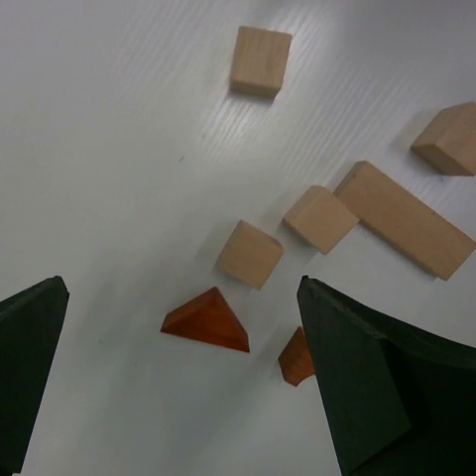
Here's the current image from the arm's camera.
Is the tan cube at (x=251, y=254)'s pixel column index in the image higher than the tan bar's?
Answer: no
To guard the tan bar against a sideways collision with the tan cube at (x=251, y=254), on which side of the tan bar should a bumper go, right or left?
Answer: left
